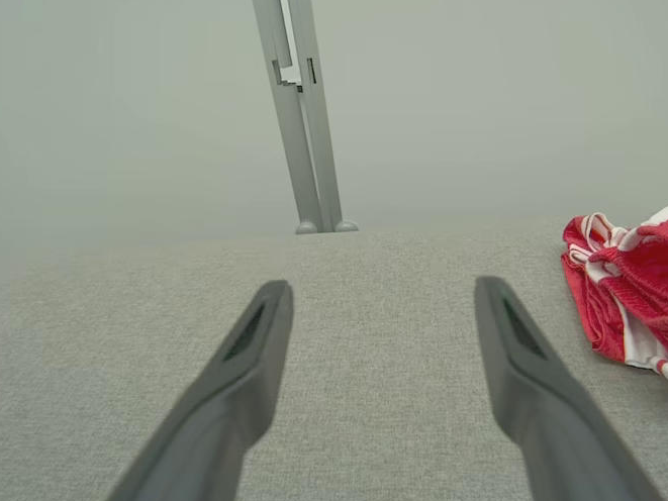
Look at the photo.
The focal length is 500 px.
Is point (0,344) nearer the camera than point (161,482) is? Yes or no?
=> no
Distance from point (7,223) to point (181,62), in m?
=> Around 0.483 m, point to point.
Tell me how far it is between point (268,253) and point (161,482). Give it in m.
=> They're about 0.442 m apart.
is point (435,117) nearer to camera compared to point (346,342)
Yes or no?
=> no
Checking: how far is point (181,62) from my camera right now, in m?
=> Close to 0.758 m.
